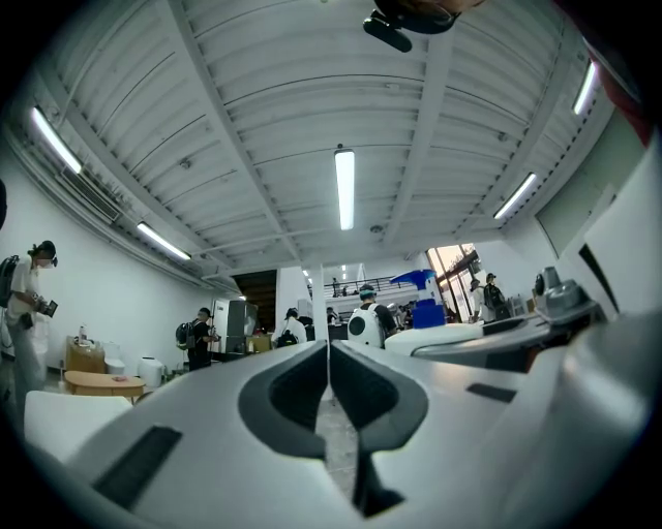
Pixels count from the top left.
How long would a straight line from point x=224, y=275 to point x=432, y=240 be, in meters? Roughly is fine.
5.0 m.
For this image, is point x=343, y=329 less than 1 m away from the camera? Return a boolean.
False
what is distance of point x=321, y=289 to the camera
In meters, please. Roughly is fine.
3.0 m.
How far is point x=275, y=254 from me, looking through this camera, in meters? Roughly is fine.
3.3 m.
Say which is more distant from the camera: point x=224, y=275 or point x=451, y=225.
Point x=224, y=275.
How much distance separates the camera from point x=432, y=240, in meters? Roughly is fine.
3.1 m.
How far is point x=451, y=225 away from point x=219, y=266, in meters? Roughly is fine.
5.5 m.
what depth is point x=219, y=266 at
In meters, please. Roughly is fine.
3.4 m.
